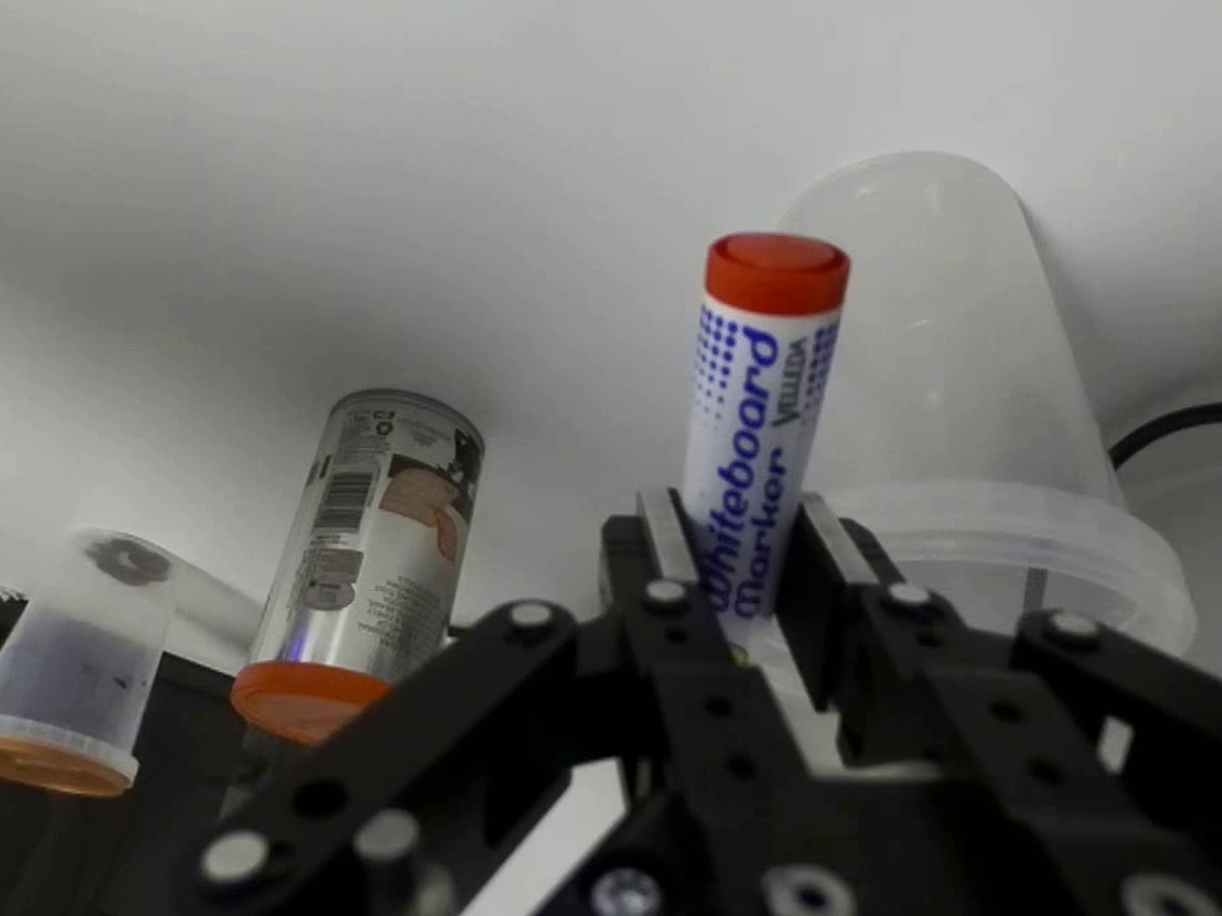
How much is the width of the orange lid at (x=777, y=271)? 1.9 centimeters
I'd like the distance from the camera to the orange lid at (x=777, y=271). 12.8 centimeters
